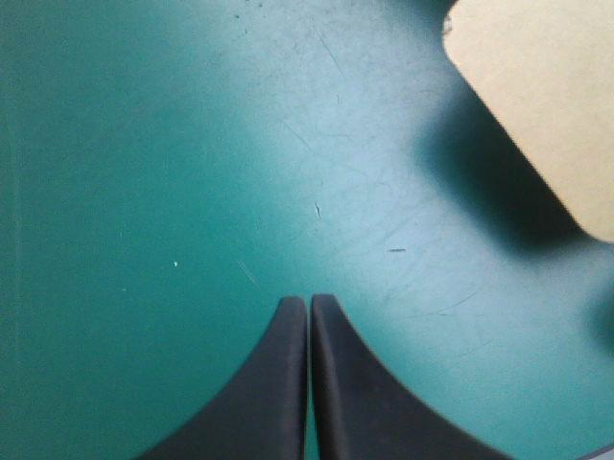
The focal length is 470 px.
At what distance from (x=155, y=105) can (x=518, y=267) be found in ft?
0.741

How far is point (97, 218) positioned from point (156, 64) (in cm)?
10.0

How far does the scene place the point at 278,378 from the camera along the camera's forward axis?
3.14 inches

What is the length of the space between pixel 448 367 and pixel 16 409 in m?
0.230

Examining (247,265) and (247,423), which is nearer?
(247,423)

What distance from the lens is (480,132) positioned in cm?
27.1

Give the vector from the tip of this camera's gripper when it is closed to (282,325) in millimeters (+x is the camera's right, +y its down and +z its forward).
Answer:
(-6, -7, -21)

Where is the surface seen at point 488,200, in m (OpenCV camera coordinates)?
(0.102, -0.003, 0.263)

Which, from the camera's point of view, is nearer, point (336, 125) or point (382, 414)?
point (382, 414)

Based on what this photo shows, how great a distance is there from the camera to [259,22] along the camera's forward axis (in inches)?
11.56

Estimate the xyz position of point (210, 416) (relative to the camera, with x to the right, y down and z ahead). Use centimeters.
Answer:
(-1.3, 3.0, 6.9)

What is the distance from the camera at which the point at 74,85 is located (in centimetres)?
29.2

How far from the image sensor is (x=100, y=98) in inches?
11.40

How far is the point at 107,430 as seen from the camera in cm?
25.0

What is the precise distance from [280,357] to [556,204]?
22.7cm

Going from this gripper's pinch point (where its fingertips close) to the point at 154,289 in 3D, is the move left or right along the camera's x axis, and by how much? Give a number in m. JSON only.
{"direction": "left", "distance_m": 0.084}

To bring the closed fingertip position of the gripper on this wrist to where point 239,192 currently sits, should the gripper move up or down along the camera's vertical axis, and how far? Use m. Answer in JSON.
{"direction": "up", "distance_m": 0.040}

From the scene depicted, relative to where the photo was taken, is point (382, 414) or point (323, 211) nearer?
point (382, 414)

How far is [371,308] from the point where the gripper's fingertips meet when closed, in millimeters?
141

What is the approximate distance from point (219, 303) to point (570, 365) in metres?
0.184

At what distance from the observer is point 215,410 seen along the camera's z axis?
0.070m

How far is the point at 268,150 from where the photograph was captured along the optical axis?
27.7 centimetres

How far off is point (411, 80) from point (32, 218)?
23.5 centimetres

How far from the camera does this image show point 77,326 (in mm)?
263

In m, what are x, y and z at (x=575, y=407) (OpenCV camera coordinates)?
(0.136, 0.101, 0.239)
